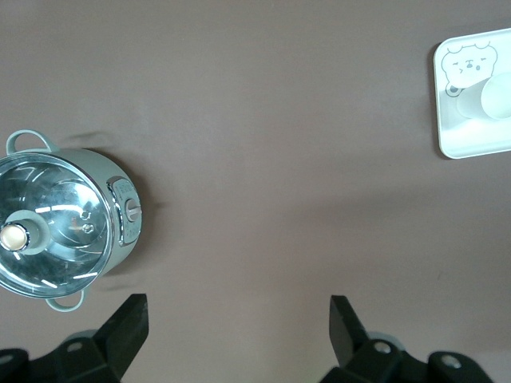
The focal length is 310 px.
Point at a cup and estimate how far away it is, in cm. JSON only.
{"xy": [485, 100], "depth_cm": 50.4}
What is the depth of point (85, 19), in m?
0.570
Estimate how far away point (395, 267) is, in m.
0.635
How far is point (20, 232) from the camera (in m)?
0.445
